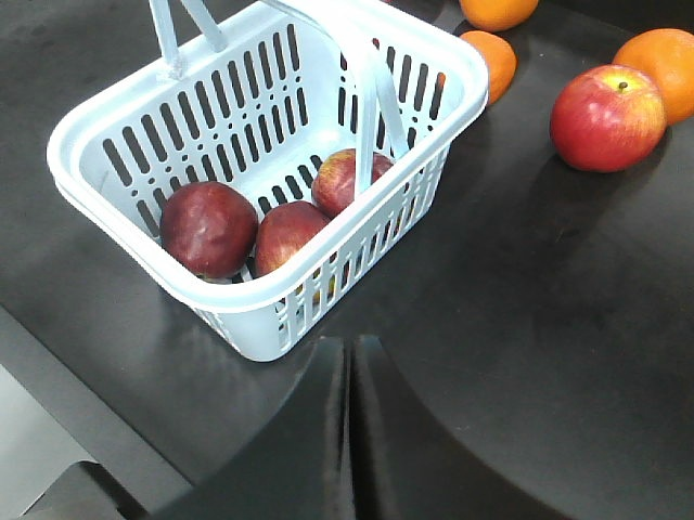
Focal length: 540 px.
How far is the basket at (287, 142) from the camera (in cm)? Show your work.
True size ≈ 22.6 cm
Edge pixels: (156, 31), (400, 238)
Apparent size = √((400 − 156)² + (238 − 31)²) = 320 px
Distance from the camera = focal length × true size ÷ apparent size = 540 × 22.6 ÷ 320 = 38.1 cm
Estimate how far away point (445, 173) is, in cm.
50.6
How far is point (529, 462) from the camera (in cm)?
36.9
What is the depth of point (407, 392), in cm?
9.2
